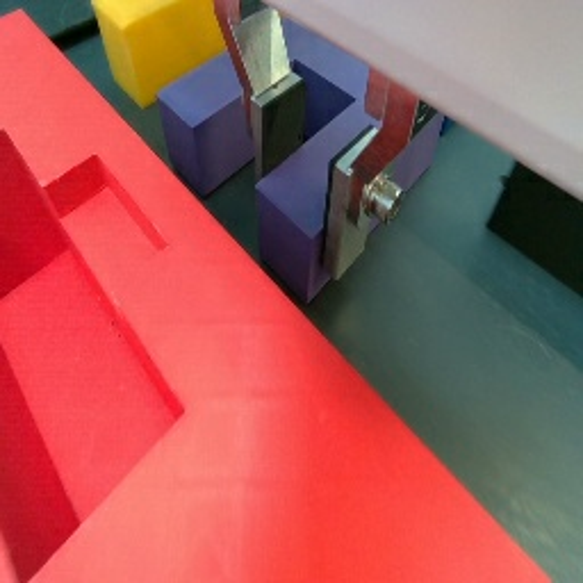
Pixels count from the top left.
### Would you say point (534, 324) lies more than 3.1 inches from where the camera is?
Yes.

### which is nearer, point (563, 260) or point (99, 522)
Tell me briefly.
It looks like point (99, 522) is nearer.

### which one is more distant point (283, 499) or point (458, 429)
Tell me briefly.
Point (458, 429) sits farther back.

